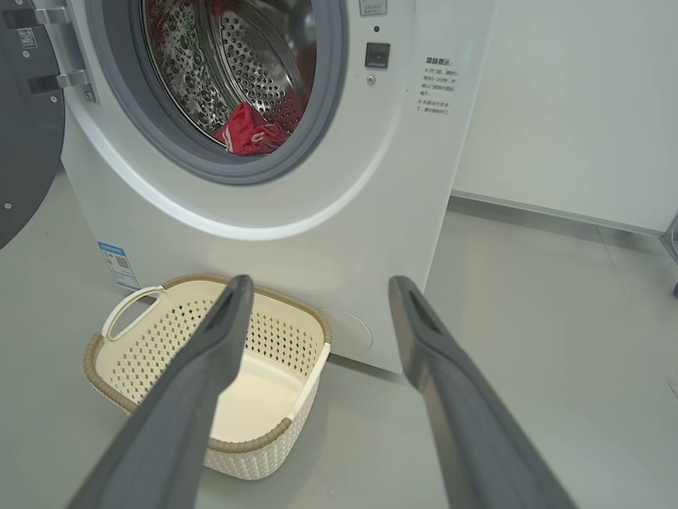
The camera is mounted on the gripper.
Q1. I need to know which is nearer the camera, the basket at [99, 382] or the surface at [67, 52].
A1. The basket at [99, 382].

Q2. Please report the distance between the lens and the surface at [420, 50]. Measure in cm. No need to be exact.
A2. 31 cm.

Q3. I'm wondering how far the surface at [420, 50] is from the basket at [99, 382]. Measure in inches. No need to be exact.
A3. 17 in.

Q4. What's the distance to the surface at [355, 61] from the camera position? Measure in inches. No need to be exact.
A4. 13 in.

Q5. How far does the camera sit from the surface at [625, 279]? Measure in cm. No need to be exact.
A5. 82 cm.

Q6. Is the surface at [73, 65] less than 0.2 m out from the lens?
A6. No.

